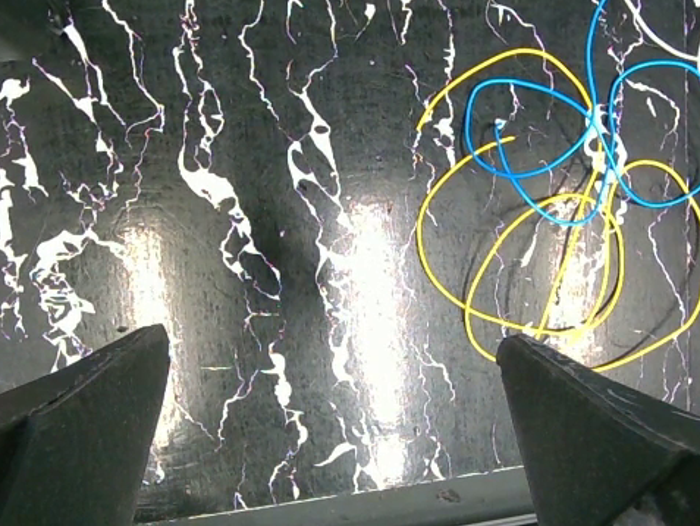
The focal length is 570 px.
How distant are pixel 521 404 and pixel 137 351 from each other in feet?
0.292

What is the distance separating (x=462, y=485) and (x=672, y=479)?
274 millimetres

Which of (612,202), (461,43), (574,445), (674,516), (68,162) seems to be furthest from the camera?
(612,202)

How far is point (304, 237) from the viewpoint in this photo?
300 millimetres

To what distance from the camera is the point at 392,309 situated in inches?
12.22

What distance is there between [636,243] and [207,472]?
0.272m

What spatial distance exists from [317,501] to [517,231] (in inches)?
7.35

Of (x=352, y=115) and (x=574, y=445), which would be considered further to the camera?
(x=352, y=115)

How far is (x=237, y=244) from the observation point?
295 millimetres

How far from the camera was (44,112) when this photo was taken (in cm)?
27.6

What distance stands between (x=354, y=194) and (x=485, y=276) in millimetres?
86

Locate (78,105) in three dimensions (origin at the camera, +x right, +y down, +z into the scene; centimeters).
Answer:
(-13.3, -7.7, 27.8)

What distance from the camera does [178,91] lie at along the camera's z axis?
0.934 ft

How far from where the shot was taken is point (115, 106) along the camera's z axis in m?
0.281

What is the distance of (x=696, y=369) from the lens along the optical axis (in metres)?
0.342

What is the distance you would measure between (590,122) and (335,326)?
0.181 m

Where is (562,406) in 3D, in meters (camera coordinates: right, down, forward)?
(0.042, 0.028, 0.112)

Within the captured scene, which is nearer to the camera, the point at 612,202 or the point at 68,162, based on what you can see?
the point at 68,162

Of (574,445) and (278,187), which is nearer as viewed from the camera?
(574,445)

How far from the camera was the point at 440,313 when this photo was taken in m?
0.315

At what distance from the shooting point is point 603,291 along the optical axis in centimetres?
32.8

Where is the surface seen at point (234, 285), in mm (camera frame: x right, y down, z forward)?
(-60, 12, 297)

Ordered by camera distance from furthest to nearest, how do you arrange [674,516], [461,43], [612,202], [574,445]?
1. [612,202]
2. [461,43]
3. [574,445]
4. [674,516]
